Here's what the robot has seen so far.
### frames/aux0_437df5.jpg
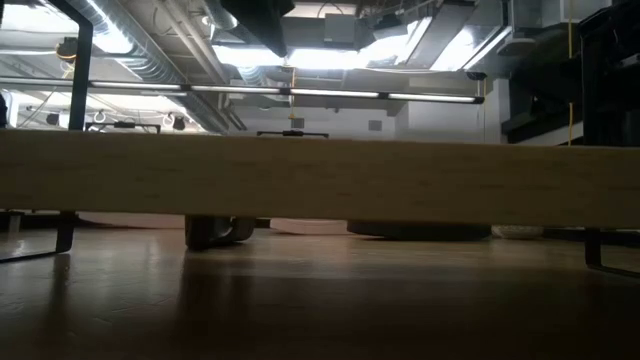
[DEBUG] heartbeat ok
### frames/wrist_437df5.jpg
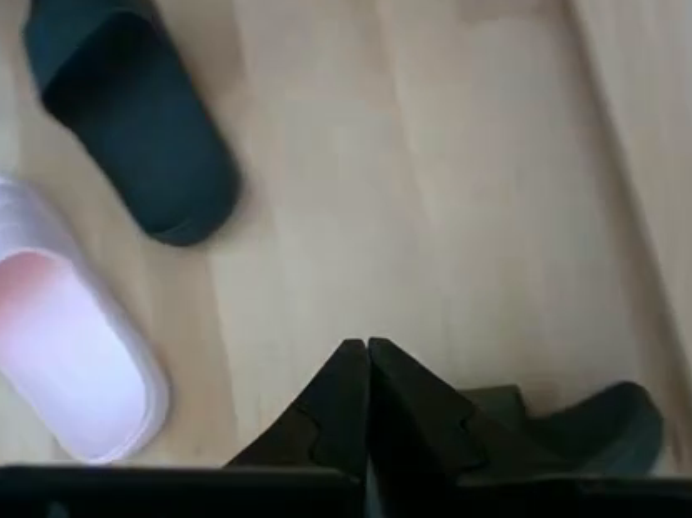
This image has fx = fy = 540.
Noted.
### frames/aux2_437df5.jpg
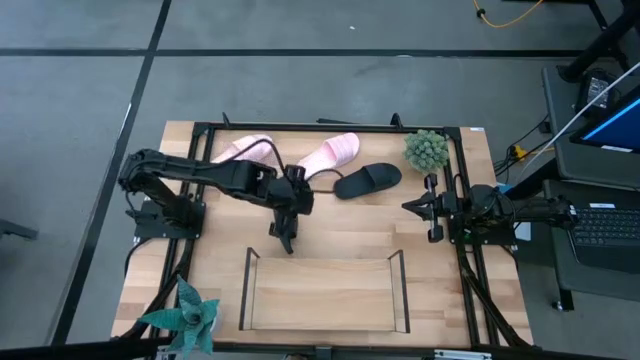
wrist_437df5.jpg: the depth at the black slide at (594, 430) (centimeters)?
around 24 centimetres

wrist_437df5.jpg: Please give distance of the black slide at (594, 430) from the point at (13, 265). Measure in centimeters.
around 34 centimetres

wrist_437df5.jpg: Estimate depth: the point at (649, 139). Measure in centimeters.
around 26 centimetres

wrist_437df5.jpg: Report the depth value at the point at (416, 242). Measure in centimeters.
around 32 centimetres

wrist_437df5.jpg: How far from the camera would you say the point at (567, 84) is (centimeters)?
around 31 centimetres

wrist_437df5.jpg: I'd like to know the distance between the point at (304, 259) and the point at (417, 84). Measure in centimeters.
around 13 centimetres

